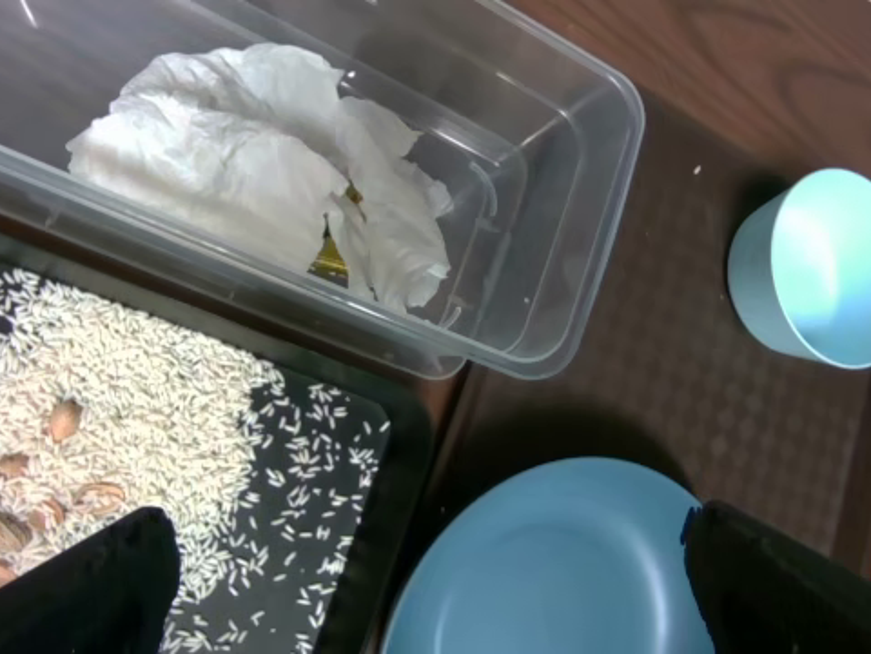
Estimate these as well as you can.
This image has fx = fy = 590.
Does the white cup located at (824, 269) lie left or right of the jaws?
Right, I think.
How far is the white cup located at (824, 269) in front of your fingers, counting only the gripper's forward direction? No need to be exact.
Around 30 cm forward.
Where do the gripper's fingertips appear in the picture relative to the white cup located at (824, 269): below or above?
The gripper's fingertips appear below the white cup located at (824, 269) in the picture.
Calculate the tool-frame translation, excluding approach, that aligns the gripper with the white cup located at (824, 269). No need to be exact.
It's 27 cm right and 6 cm down.
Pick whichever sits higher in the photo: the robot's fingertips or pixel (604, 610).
The robot's fingertips are higher in the photo.
